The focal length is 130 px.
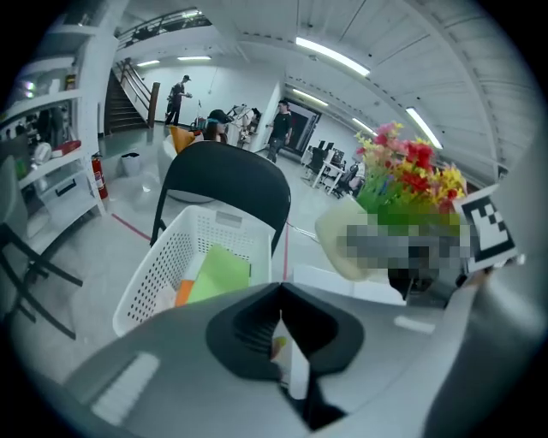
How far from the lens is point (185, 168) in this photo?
35.3 cm

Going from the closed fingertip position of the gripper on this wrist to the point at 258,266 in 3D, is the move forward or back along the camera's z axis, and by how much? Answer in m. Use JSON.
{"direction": "forward", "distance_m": 0.259}

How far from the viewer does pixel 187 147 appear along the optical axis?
0.339 metres

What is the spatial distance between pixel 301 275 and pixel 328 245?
424 millimetres

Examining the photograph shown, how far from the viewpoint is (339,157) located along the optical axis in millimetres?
2816

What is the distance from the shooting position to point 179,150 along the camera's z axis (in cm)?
101.7

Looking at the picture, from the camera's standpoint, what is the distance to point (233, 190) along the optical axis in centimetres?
39.3

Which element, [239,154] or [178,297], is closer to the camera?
[178,297]

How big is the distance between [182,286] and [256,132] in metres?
4.068

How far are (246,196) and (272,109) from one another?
15.581ft

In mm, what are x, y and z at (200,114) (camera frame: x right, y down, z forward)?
(-2353, -3192, 2943)

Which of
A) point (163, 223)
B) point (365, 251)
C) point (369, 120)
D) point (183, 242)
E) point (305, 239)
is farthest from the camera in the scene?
point (369, 120)

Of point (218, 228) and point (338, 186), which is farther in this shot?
point (338, 186)

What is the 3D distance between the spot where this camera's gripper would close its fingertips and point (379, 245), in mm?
96

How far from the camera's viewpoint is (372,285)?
0.619m

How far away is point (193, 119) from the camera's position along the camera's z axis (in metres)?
2.916

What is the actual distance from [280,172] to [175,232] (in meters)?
0.345

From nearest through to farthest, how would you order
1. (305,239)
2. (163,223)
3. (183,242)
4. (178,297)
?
(178,297), (183,242), (163,223), (305,239)

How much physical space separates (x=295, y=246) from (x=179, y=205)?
126.7 centimetres

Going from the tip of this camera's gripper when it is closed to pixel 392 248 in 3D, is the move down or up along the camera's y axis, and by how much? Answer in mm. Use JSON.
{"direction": "up", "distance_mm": 25}

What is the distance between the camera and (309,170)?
4.050m

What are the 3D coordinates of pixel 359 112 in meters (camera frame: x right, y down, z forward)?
(2.766, -3.627, 3.214)

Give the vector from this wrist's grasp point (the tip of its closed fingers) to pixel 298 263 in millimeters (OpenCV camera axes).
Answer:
(180, 358, 1035)

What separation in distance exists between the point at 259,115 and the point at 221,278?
13.599ft

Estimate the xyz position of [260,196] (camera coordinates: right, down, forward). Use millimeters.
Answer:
(-54, -70, 399)

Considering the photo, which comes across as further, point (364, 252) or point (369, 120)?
point (369, 120)

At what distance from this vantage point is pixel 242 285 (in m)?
0.355
